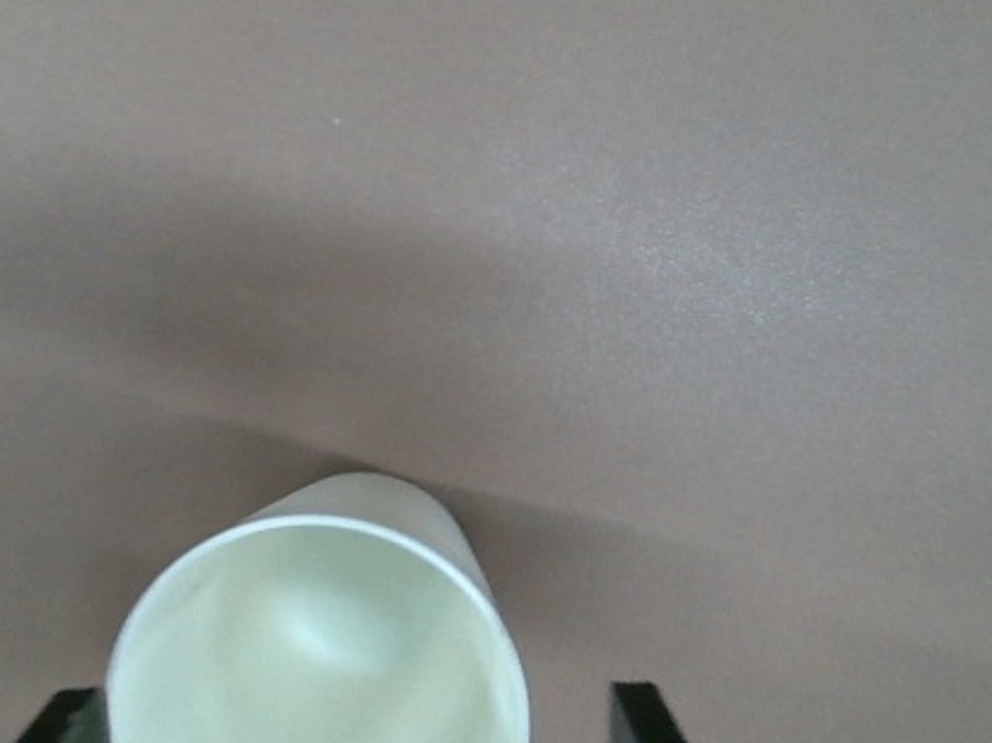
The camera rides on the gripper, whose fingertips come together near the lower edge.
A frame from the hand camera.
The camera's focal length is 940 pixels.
Could you work out how far sideways the hand must move to line up with the cup @ x=319, y=715?
Left by 0.5 in

In the gripper frame, how far must I translate up or down so I'm aligned with the cup @ x=319, y=715?
Down by 1.1 in

Tell me the distance between the camera and the cup @ x=319, y=715.
8.7 in

